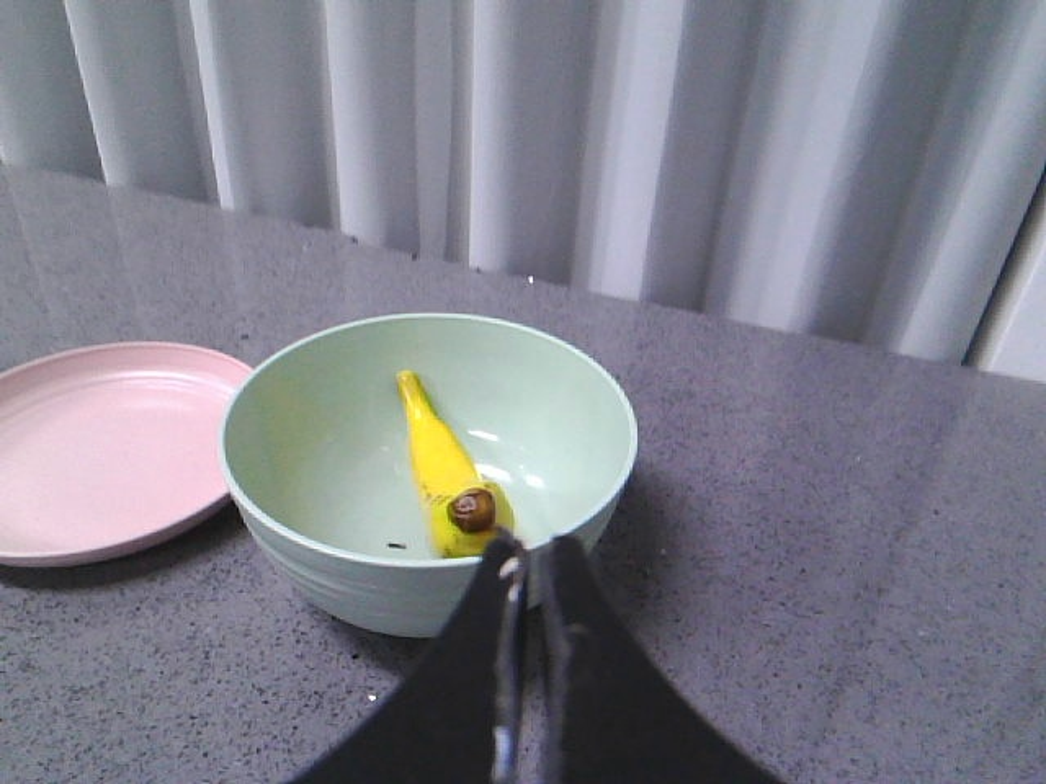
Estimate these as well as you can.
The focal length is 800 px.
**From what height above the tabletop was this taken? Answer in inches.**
It's 12.8 inches up.

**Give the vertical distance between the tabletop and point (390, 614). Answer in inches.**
Its height is 2.3 inches.

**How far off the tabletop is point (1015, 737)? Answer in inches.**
It's 0.0 inches up.

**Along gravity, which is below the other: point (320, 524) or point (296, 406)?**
Point (320, 524) is lower.

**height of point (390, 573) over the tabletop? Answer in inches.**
It's 3.5 inches up.

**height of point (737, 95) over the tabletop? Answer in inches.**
It's 7.0 inches up.

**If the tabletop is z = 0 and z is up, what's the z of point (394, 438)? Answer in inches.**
Its height is 1.3 inches.

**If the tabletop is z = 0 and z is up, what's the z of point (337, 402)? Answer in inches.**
Its height is 2.4 inches.

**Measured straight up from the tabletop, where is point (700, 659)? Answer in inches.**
Its height is 0.0 inches.

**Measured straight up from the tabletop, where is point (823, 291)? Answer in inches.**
Its height is 1.6 inches.

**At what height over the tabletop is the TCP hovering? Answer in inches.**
The tips are 9.2 inches up.

